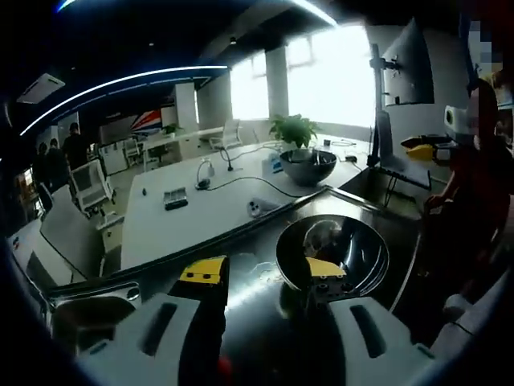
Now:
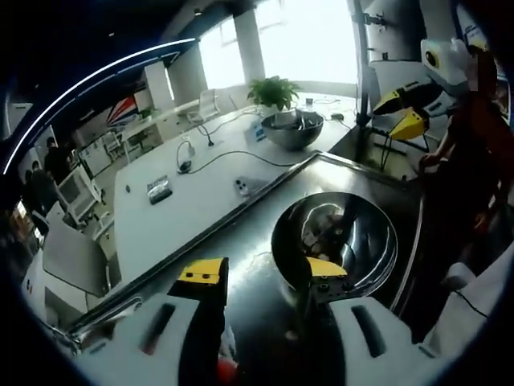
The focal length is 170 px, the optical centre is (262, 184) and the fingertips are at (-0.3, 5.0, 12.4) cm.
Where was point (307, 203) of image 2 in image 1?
[311, 221]
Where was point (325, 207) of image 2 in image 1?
[327, 223]
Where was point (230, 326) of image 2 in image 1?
[230, 329]
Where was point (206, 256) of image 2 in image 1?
[210, 258]
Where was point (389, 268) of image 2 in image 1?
[382, 273]
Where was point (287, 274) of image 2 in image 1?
[289, 275]
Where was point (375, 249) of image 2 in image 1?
[368, 260]
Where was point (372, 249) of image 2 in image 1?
[367, 262]
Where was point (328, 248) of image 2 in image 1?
[327, 258]
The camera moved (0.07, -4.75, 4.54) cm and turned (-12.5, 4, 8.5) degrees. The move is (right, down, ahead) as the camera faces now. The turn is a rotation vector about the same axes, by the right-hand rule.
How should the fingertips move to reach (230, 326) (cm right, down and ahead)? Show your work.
In image 1: (230, 329)
Lens distortion: too large to triangulate
Depth by eye ~ 20.5 cm
Right of the camera ~ -5.2 cm
Down from the camera ~ 23.8 cm
Offset = (right, down, depth) - fingertips = (-5.2, 23.8, 20.5) - (-0.3, 5.0, 12.4) = (-4.9, 18.8, 8.1) cm
Between the fingers? no
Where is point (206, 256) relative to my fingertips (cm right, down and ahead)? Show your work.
In image 1: (210, 258)
Lens distortion: small
Corrected for the turn = (210, 258) rotated by (12.5, -4, -8.5) degrees = (209, 225)
Parallax in y = 225 - 256 = -31 px
Pixels from centre = 225 - 184 = 41 px
Depth = (focal length * move down - pixels from centre * move ahead) / parallax = (170 * (-4.75) - 41 * 4.54) / (-31) = (-807.5 - 186.14) / (-31) = -993.64 / (-31) = 32.1 cm
Right of the camera ~ -11.8 cm
Down from the camera ~ 15.1 cm
Offset = (right, down, depth) - fingertips = (-11.8, 15.1, 32.1) - (-0.3, 5.0, 12.4) = (-11.5, 10.1, 19.7) cm
Between the fingers? no
